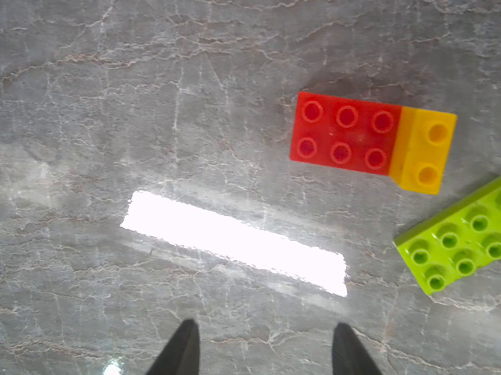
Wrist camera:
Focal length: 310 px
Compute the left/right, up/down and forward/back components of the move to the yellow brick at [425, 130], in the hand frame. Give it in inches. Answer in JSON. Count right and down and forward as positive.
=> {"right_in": 2.5, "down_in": -1.7, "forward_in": 2.1}
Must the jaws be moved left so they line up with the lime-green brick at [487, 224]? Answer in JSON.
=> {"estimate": false}
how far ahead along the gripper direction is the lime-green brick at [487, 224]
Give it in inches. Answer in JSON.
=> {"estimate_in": 2.5}
